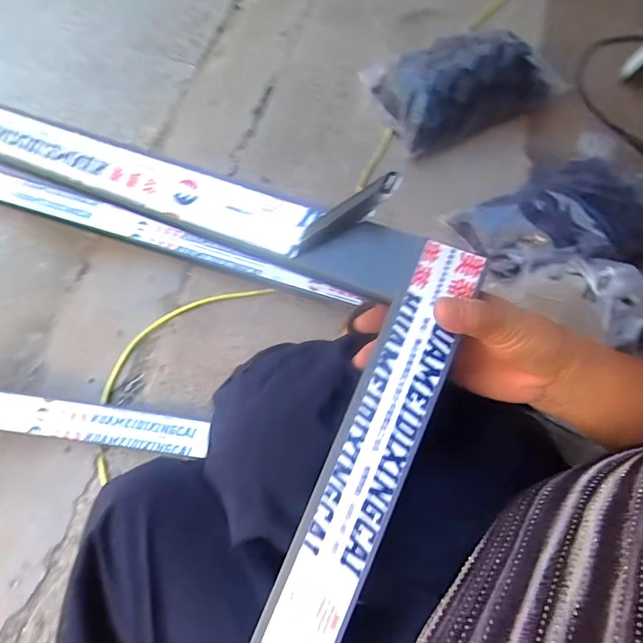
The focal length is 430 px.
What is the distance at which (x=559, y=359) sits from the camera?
0.297 metres

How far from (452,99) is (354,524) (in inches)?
36.06

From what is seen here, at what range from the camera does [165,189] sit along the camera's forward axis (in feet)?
1.152

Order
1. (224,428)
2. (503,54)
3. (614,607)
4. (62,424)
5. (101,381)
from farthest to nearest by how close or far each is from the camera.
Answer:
(503,54) → (101,381) → (62,424) → (224,428) → (614,607)

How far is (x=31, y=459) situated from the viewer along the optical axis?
0.730 metres

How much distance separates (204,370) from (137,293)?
0.227m

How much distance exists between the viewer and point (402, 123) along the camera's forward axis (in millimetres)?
927

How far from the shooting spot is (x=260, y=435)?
1.023 feet

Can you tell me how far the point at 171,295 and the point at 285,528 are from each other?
61.4 cm

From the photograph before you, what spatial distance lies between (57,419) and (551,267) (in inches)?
33.65

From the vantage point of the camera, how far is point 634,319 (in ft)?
2.416

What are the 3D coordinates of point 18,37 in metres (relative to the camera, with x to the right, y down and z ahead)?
(-0.788, -0.740, 1.131)

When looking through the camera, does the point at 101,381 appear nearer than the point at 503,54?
Yes

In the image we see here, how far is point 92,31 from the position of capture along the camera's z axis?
1134mm

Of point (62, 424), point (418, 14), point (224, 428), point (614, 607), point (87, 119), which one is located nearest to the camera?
point (614, 607)

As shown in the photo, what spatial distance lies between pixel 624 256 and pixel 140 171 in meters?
0.843

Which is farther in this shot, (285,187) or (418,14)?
(418,14)

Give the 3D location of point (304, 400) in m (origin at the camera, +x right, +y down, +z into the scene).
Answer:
(-0.012, 0.055, 0.304)

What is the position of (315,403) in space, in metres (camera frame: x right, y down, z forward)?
(-0.004, 0.057, 0.301)

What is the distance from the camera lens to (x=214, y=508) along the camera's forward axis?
0.352m

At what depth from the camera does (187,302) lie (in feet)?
2.664

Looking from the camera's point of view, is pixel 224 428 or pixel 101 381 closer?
pixel 224 428

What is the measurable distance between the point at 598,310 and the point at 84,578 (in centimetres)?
78.8
